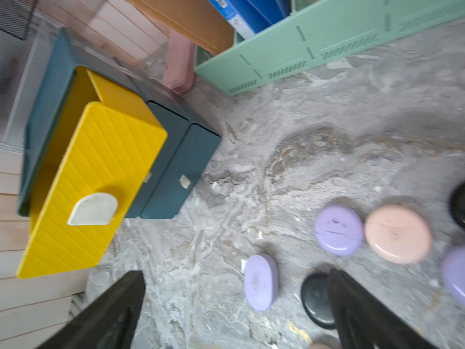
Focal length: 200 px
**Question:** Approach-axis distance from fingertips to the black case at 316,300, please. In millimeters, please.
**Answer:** The black case at 316,300: 68 mm.

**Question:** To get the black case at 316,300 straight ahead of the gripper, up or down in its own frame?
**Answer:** It's down in the gripper's frame.

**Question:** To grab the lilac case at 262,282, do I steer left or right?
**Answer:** Should be right.

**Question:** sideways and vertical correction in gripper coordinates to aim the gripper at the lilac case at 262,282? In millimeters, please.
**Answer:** You'd move 29 mm right and 139 mm down.

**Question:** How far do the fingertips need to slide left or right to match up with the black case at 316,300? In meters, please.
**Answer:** I'd say 0.082 m right.

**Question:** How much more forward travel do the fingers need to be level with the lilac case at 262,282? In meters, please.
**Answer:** About 0.098 m.

